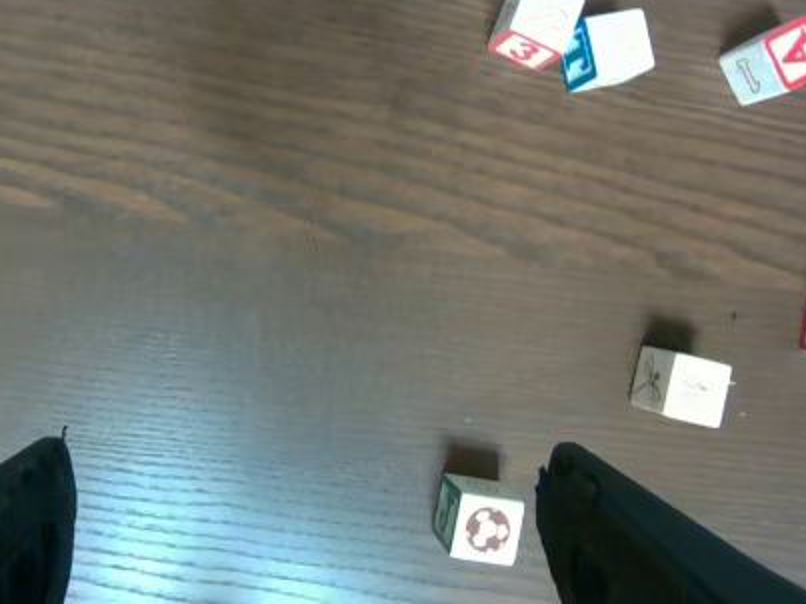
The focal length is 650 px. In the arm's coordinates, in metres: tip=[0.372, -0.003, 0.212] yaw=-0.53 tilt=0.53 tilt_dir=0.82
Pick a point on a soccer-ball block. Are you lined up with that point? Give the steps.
Soccer-ball block: pixel (479, 505)
Spot straight below the gripper: (246, 342)
Gap right in the image ≈ 0.103 m
Gap up in the image ≈ -0.069 m
Image right, in the arm's axes = (cos(yaw), sin(yaw)) = (cos(-0.53), sin(-0.53)) = (0.863, -0.506)
Image up, in the arm's axes = (-sin(yaw), cos(yaw)) = (0.506, 0.863)
Move = gap right × image right + gap up × image up = 0.103 × (0.863, -0.506) + (-0.069) × (0.506, 0.863) = (0.054, -0.112) m
New position = tip + move = (0.372, -0.003) + (0.054, -0.112) = (0.426, -0.115) m
Distance to move = √(0.054² + (-0.112)²) = 0.124 m
Lined up (within 0.02 m)? 0.124 ≥ 0.02, so no
